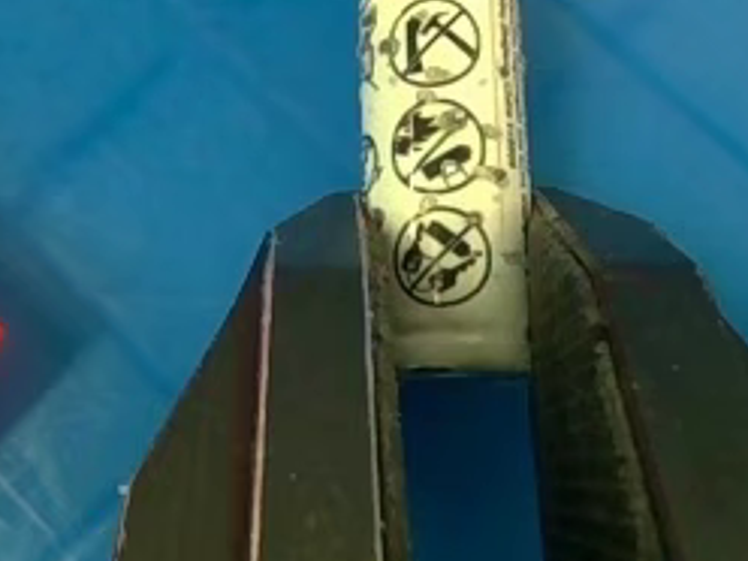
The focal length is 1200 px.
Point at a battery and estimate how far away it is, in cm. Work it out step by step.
Location: (444, 140)
Opposite edges: (363, 94), (520, 90)
Size in the image = √((520 - 363)² + (94 - 90)²) = 157 px
Physical size ≈ 1.3 cm
Depth = focal length · physical size / size in the image = 1200 · 1.3 / 157 = 9.9 cm
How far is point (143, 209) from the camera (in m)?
0.114
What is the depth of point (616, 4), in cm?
11.7
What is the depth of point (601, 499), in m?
0.068
